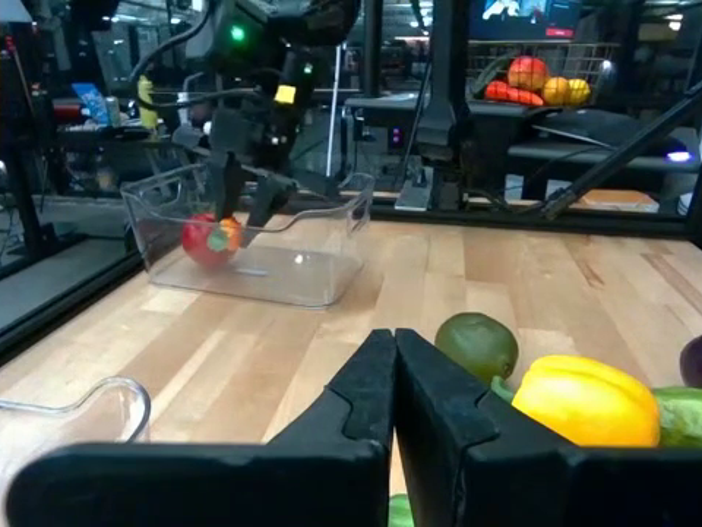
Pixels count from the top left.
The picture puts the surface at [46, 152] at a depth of 2.23 m.
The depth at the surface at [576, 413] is 0.25 m.
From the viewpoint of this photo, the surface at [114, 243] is 3.15 m away.
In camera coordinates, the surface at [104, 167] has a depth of 3.16 m.
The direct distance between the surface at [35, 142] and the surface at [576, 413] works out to 2.58 m.
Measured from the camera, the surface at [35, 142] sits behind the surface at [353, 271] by 1.64 m.
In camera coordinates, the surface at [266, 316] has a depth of 0.47 m.
